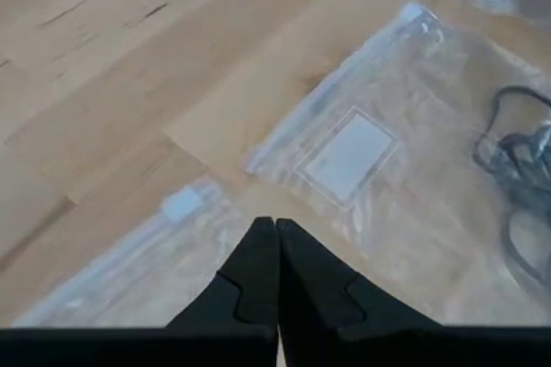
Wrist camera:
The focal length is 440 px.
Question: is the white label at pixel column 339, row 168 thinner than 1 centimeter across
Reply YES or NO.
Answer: NO

